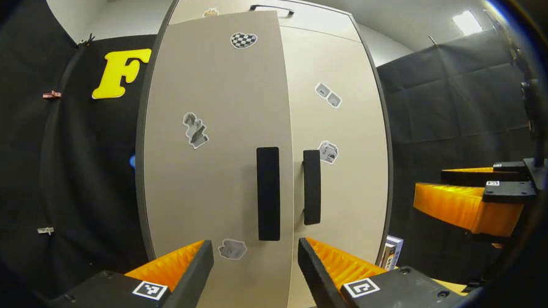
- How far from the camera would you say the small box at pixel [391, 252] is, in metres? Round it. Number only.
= 0.50
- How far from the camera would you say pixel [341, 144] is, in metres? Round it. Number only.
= 0.37
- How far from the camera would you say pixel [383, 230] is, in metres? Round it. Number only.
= 0.38
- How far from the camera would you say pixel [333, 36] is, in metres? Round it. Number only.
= 0.41
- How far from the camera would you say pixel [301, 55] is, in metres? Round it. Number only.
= 0.38
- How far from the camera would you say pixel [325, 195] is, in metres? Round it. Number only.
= 0.35
